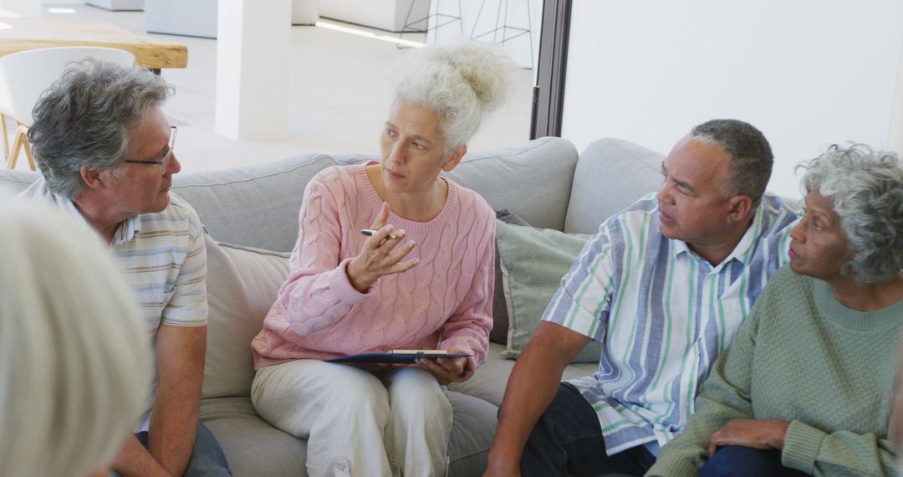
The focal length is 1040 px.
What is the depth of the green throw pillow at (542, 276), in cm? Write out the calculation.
Endpoints: (499, 217), (506, 358)
Actual span ≈ 39.6 cm
Apparent span = sqrt((506 - 499)^2 + (358 - 217)^2) = 141 px
Distance from the camera = focal length * actual span / apparent span = 1040 * 39.6 / 141 = 292.1 cm
